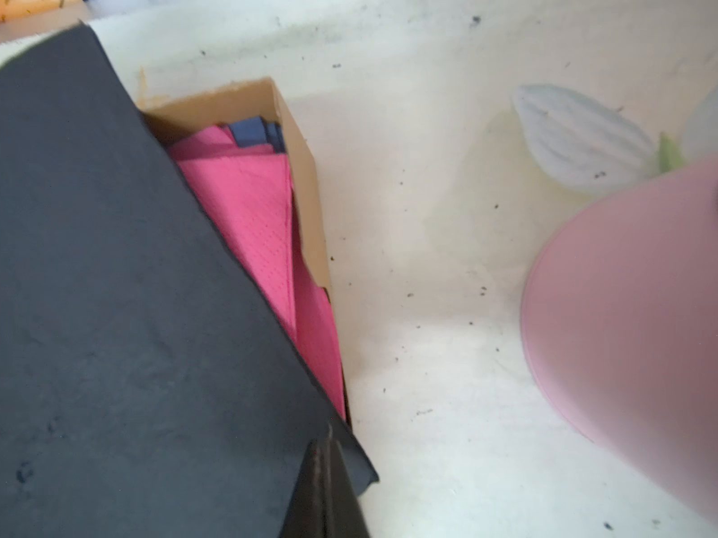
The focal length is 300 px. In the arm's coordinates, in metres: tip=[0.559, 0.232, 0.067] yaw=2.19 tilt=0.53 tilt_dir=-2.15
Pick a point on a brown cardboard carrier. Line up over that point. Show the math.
Brown cardboard carrier: at (237, 101)
Going straight down, the gripper lands at: (347, 396)
Gap right in the picture ≈ -0.031 m
Gap up in the picture ≈ 0.107 m
Picture right, in the arm's axes = (cos(yaw), sin(yaw)) = (cos(2.19), sin(2.19)) = (-0.580, 0.814)
Picture up, in the arm's axes = (-sin(yaw), cos(yaw)) = (-0.814, -0.580)
Move = gap right × picture right + gap up × picture up = -0.031 × (-0.580, 0.814) + 0.107 × (-0.814, -0.580) = (-0.069, -0.087) m
New position = tip + move = (0.559, 0.232) + (-0.069, -0.087) = (0.490, 0.145) m
Distance to move = √((-0.069)² + (-0.087)²) = 0.111 m
Lined up already (within 0.02 m)? 0.111 ≥ 0.02, so no
